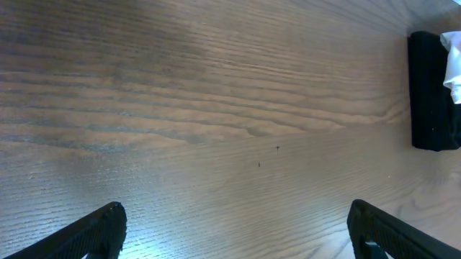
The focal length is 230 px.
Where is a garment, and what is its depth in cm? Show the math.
Pixel: (436, 114)
Edges: (431, 34), (437, 150)
Apparent size = √((437 - 431)² + (150 - 34)²) = 116 px
Real size ≈ 26.2 cm
Distance = focal length × real size / apparent size = 230 × 26.2 / 116 = 51.9 cm
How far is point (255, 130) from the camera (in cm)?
30.4
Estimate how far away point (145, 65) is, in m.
0.235
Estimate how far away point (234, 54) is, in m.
0.291
